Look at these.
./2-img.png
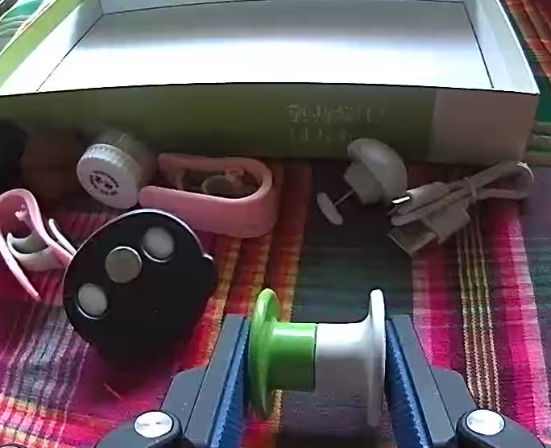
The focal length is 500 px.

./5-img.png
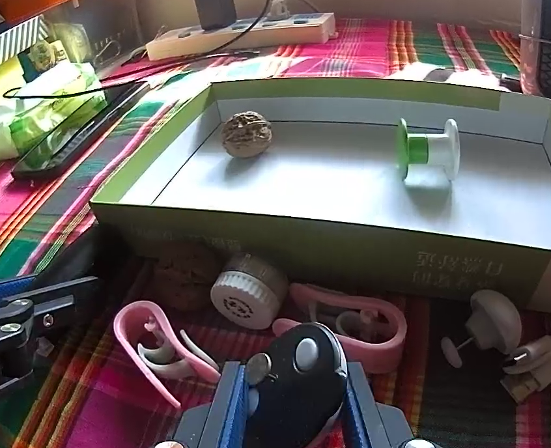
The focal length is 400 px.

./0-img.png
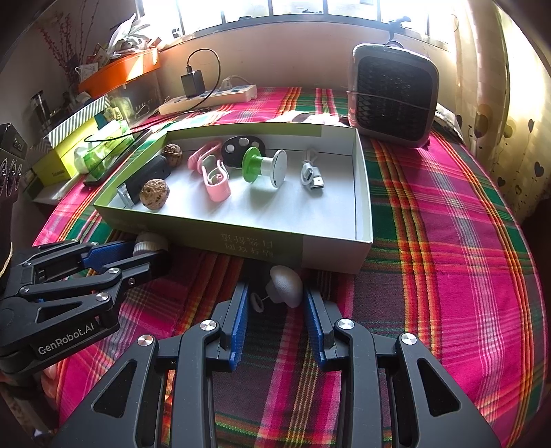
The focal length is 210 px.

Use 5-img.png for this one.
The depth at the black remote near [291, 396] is ten centimetres.
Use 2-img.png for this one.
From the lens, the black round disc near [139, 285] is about fourteen centimetres away.
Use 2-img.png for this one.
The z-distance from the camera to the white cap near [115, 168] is seventeen centimetres.
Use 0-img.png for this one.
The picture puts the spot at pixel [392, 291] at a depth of twelve centimetres.
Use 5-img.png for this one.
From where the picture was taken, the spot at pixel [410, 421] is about twelve centimetres away.
